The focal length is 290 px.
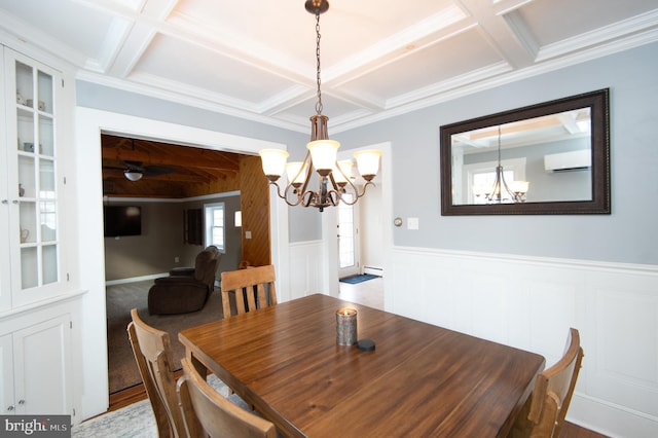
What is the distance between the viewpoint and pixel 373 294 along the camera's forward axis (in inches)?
208

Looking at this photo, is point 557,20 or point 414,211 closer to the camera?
point 557,20

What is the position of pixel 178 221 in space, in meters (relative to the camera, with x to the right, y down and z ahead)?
(-4.29, 0.07, 8.27)

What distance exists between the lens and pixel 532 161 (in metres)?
2.25

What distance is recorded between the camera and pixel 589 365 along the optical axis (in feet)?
6.64

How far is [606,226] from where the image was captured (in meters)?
1.96

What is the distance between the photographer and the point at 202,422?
79 cm

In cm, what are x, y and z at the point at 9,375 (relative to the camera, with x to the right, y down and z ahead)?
(-187, 92, 171)

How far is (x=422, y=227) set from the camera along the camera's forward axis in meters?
2.91

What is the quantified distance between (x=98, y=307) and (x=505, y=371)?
8.76ft

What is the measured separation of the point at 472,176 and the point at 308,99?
5.47 feet

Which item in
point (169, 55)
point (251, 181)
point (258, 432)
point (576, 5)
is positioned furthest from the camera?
point (251, 181)

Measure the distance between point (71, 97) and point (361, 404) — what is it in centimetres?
273

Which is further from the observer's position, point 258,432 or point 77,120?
point 77,120

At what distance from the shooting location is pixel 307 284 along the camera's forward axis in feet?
12.3

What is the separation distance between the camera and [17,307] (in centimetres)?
175

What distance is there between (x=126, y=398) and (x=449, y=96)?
379 cm

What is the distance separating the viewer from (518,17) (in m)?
1.71

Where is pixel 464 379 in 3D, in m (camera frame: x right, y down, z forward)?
(0.53, 0.63, 1.14)

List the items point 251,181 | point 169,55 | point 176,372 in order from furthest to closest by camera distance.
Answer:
1. point 251,181
2. point 176,372
3. point 169,55

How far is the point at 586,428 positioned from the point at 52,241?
3.89 meters

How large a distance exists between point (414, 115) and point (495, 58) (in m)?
0.87

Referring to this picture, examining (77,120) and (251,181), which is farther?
(251,181)
